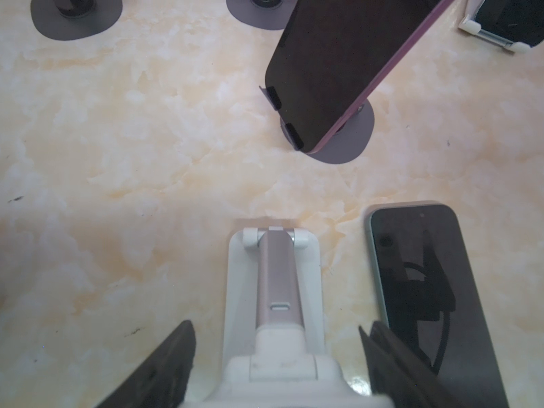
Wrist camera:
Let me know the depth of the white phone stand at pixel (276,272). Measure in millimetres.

122 mm

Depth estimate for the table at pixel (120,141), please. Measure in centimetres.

19.3 cm

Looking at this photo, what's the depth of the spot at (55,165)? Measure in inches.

7.3 in

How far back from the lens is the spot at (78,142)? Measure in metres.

0.192 m

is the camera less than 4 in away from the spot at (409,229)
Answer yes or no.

No

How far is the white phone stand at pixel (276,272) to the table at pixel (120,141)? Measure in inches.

6.6 in

